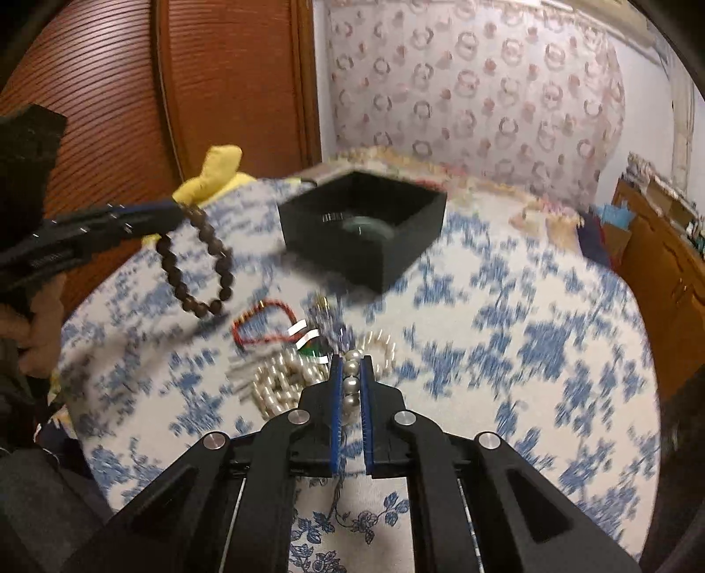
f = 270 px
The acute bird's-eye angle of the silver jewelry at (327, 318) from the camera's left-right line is 68 deg.
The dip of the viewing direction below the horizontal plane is 43 deg.
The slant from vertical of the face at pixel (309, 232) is 1 deg.
